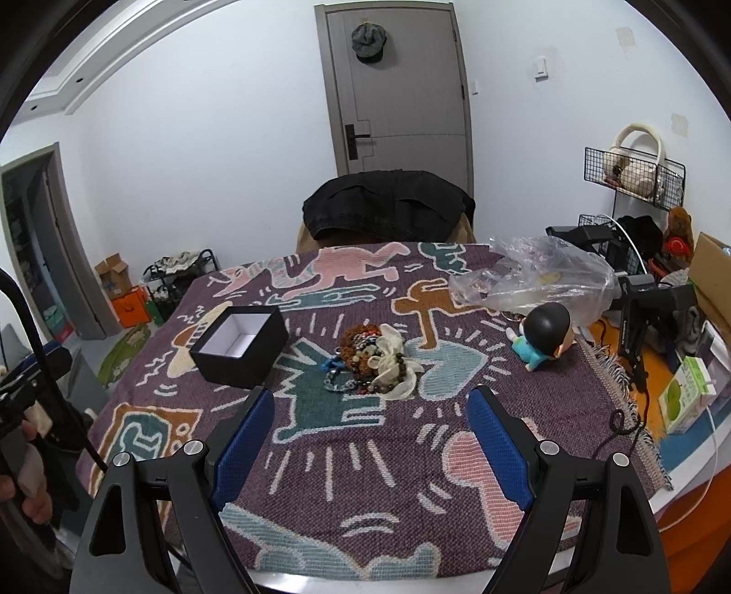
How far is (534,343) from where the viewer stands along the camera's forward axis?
0.28m

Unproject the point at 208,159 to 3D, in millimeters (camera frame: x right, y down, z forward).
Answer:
(-1088, -1041, 1451)

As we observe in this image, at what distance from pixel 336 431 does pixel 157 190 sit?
2.23 meters

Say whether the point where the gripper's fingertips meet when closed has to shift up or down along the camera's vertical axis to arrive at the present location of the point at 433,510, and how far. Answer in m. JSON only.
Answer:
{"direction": "down", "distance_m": 0.135}

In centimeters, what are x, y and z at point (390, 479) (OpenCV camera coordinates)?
(1.9, 15.4, 23.0)

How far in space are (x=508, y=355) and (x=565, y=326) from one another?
0.319 ft

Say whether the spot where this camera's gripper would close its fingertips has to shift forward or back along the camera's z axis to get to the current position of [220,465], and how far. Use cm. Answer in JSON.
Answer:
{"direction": "back", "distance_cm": 6.5}

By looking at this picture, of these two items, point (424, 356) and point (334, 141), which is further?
point (334, 141)

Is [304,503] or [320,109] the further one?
[320,109]

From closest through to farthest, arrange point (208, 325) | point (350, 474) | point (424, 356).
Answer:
point (350, 474), point (424, 356), point (208, 325)

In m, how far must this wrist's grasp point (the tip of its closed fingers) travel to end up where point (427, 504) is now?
0.16

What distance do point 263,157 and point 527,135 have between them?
4.941ft

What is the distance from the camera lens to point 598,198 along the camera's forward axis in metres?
0.61

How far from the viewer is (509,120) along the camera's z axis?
38.75 inches

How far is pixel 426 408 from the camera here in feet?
0.97

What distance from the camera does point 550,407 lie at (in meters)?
0.26

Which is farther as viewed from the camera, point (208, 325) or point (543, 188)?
point (543, 188)

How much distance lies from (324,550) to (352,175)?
0.90 metres

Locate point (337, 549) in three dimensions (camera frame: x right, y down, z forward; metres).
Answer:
(-0.028, 0.199, 0.175)

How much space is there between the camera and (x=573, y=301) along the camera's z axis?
0.994 feet

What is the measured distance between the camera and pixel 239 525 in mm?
190

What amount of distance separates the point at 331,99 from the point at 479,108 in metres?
0.88

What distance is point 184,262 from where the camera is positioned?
1669 mm

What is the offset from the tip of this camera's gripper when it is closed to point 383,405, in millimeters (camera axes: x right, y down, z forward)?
(14, 66, 177)

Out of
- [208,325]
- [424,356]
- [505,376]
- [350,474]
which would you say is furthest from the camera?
[208,325]

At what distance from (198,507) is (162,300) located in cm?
236.8

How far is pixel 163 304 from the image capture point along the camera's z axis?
5.990 ft
